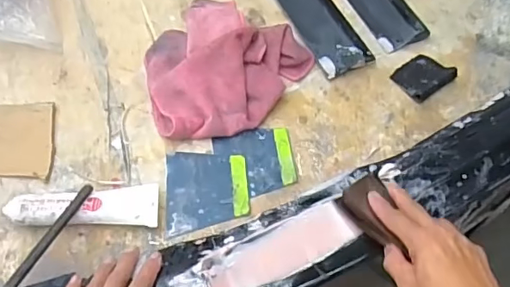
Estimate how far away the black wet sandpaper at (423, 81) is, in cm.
69.2
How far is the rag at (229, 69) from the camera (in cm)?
67.1
